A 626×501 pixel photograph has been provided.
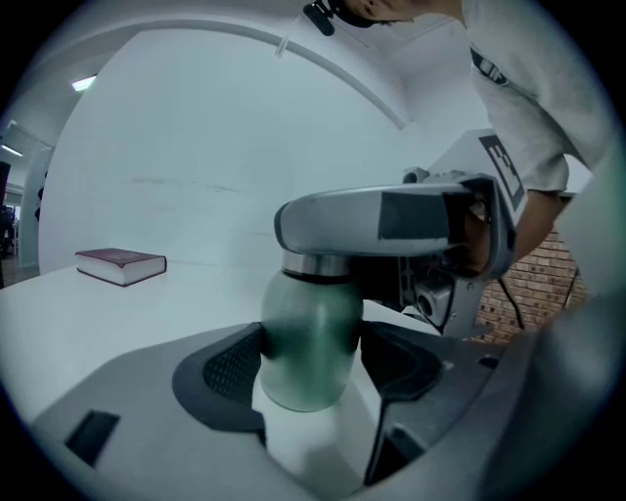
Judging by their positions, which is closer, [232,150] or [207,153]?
[207,153]

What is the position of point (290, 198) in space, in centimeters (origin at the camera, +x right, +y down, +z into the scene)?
(-9.8, -23.2, 62.1)

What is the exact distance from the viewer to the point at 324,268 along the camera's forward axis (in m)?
0.073

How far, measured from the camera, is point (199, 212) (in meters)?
0.449

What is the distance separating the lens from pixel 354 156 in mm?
801

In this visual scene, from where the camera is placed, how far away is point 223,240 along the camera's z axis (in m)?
0.502

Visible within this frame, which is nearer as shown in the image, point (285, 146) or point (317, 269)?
point (317, 269)

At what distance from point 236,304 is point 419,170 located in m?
0.320

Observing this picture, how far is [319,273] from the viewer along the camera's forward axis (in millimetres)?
73

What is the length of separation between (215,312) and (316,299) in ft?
0.696

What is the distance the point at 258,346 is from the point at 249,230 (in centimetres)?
53.7

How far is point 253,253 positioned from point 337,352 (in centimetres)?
55.1

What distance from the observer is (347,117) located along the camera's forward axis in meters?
0.758

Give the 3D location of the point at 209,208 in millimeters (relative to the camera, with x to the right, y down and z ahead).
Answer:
(-376, -155, 467)

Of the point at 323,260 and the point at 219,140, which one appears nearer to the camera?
the point at 323,260

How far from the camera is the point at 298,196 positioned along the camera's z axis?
0.642 meters

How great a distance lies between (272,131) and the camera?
0.546 metres

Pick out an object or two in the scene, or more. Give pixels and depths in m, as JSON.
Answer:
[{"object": "cup", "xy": [308, 329], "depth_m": 0.069}]
